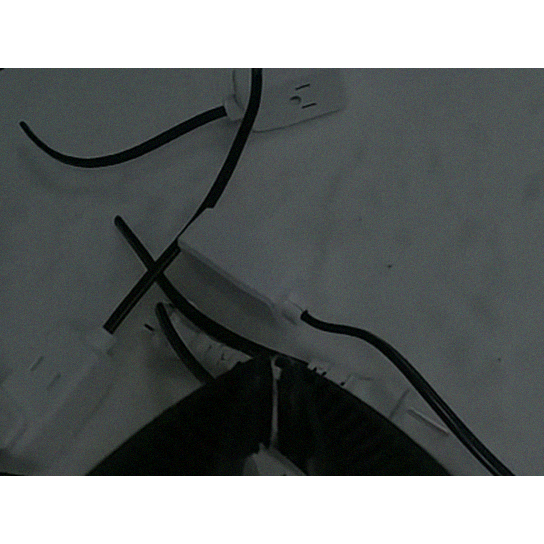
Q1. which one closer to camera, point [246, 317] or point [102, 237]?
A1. Point [246, 317].

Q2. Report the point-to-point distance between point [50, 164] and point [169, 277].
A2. Around 104 mm.

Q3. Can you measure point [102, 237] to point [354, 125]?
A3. Around 126 mm.

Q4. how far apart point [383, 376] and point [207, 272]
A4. Around 78 mm.

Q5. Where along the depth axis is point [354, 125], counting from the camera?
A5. Around 269 mm.

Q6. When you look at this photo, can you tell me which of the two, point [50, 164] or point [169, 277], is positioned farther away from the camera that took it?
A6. Point [50, 164].

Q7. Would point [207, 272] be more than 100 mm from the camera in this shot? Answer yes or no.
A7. Yes.

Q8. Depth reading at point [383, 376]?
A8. Around 211 mm.

